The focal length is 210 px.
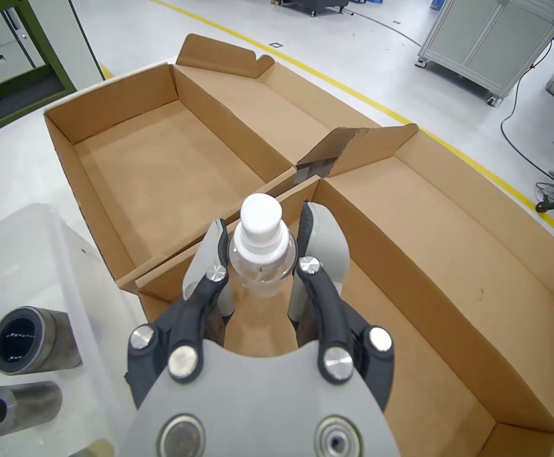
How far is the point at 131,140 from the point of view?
1.100 feet

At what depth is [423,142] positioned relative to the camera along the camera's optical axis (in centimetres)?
32.0

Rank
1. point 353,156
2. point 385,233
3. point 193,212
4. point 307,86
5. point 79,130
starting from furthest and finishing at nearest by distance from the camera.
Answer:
point 307,86, point 79,130, point 193,212, point 353,156, point 385,233

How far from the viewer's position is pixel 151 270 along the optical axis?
176 millimetres

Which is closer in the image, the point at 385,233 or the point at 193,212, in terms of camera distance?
the point at 385,233

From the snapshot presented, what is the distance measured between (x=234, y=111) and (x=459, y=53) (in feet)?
7.833

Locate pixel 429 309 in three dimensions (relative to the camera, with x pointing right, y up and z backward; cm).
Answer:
(15.9, -8.8, -19.5)

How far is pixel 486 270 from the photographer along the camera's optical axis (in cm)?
21.5

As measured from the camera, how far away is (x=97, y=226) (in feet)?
0.692

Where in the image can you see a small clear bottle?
[261,246]

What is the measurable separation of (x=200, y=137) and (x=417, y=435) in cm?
46.0

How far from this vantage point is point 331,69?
1.716m

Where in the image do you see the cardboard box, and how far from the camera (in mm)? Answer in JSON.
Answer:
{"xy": [410, 267], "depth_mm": 194}

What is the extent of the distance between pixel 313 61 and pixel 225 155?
201.5 centimetres

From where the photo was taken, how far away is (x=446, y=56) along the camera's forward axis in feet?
5.205

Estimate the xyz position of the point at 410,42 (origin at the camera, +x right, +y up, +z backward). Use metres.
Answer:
(1.630, 2.058, -2.178)

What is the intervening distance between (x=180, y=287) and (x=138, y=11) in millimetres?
3784

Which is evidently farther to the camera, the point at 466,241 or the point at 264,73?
the point at 264,73

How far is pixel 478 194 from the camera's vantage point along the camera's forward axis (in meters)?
0.287
